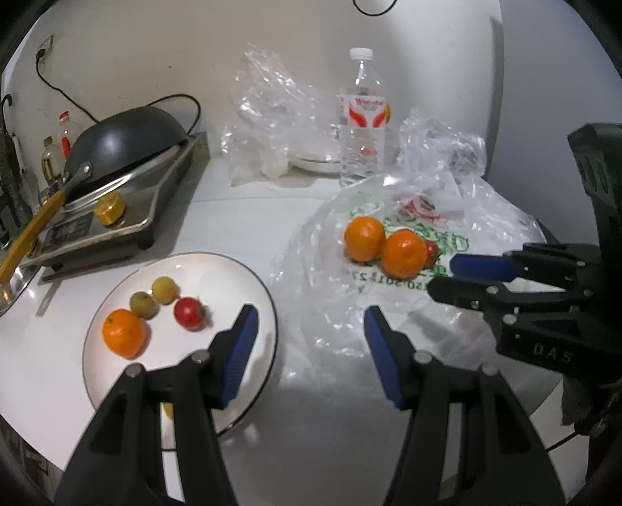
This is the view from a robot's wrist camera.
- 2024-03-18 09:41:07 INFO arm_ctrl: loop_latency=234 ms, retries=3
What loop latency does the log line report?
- 234 ms
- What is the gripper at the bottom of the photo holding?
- Nothing
- Is the cherry tomato at column 189, row 313 located more distant from the camera compared to the dark wok at column 128, row 134? (yes/no)
- no
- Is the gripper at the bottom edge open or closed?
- Open
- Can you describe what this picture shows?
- Black robot grippers with blue fingertips reach over a white table that has a plate of small fruit and a tomato, a clear plastic bag with more orange fruit, a clear bottle, and a dark wok on a stove.
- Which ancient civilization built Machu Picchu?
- The Inca
